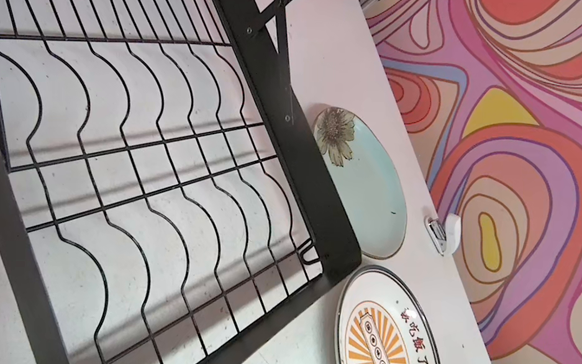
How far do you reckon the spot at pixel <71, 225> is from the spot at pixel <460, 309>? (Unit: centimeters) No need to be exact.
Just about 61 cm.
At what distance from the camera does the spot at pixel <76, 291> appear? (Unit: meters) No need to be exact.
I'd estimate 0.26 m.
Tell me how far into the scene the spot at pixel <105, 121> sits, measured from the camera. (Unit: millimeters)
304 mm or so.
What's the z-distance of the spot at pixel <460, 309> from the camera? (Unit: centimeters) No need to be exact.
69 cm or so.
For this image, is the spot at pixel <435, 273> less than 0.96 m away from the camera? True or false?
True.
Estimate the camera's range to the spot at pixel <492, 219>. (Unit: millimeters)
Approximately 765 mm.
